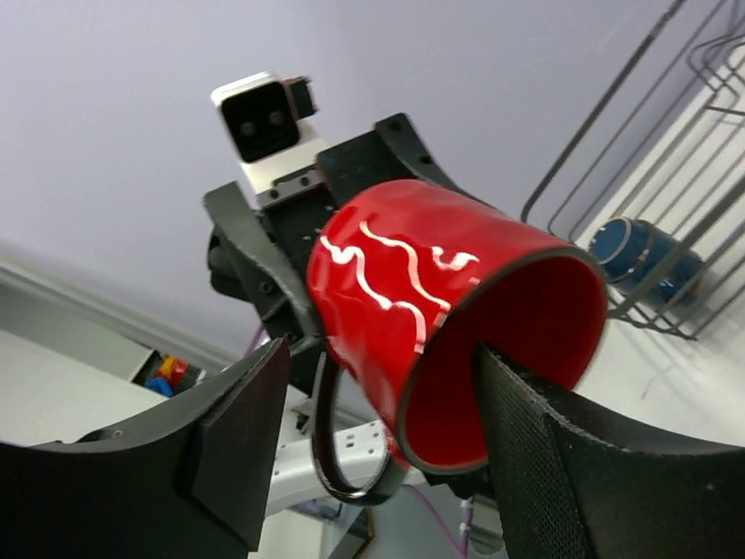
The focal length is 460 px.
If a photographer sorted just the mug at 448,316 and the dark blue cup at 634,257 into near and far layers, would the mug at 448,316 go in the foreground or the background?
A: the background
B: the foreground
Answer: B
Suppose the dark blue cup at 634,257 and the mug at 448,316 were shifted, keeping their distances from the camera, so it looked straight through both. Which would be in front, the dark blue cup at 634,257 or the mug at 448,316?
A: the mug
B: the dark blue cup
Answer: A
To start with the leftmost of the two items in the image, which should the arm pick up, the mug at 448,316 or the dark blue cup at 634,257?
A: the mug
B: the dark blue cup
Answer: A
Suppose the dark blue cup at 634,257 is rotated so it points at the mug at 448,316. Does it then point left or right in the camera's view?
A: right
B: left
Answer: B
